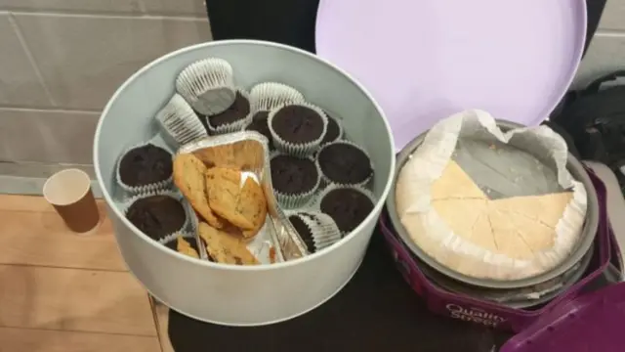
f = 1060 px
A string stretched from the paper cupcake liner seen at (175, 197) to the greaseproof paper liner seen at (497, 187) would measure 348 millimetres.
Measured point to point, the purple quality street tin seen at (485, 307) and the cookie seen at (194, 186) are 323 millimetres apart.
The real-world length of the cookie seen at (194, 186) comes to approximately 86 millimetres.
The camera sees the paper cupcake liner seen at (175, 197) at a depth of 1137 millimetres.
